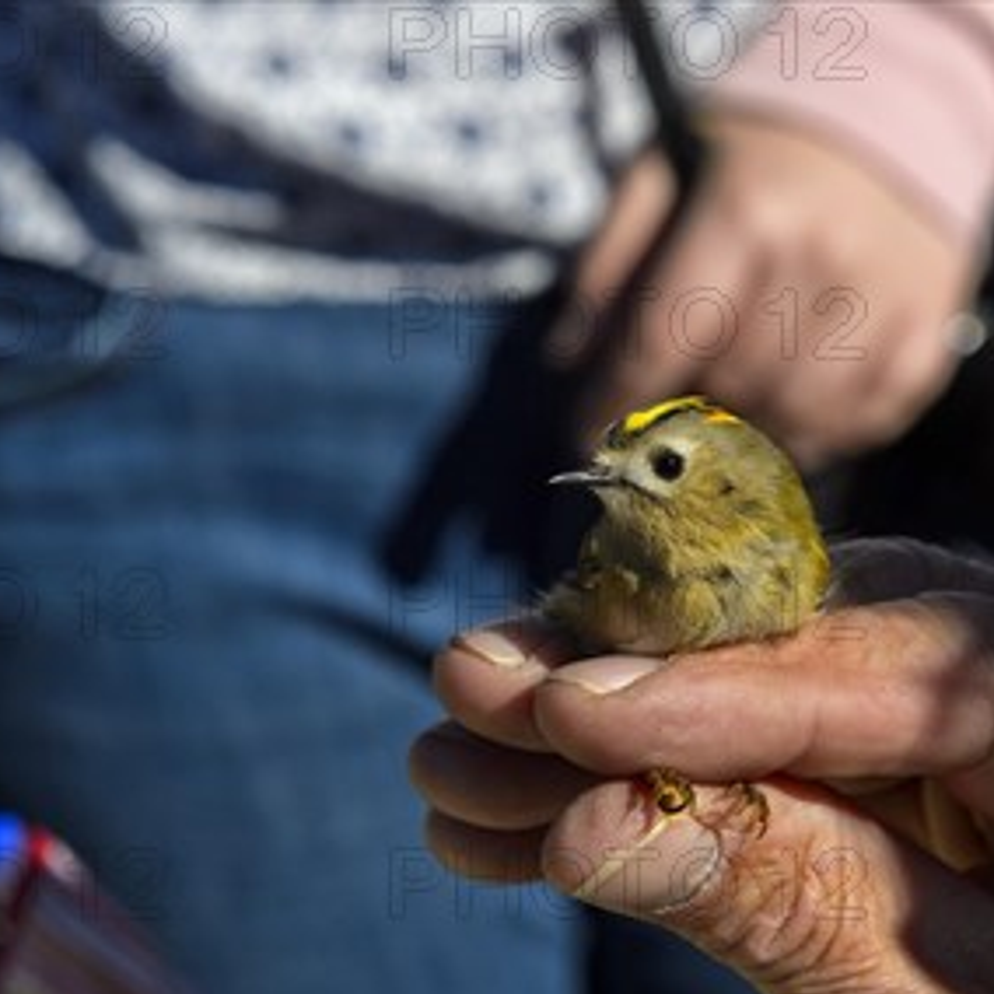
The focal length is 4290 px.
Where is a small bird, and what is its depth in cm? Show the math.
Position in the image: (691, 547)
Opposite edges: (673, 813), (698, 397)
Size in pixels = sqrt((698 - 673)**2 + (813 - 397)**2) = 417 px
Physical size ~ 6.7 cm
Depth = focal length * physical size / size in pixels = 4290 * 6.7 / 417 = 68.9 cm
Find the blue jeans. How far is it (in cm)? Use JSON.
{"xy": [239, 663], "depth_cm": 95.0}
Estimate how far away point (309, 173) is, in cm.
91.5
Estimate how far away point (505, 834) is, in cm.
68.7
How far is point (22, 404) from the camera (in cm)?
93.5
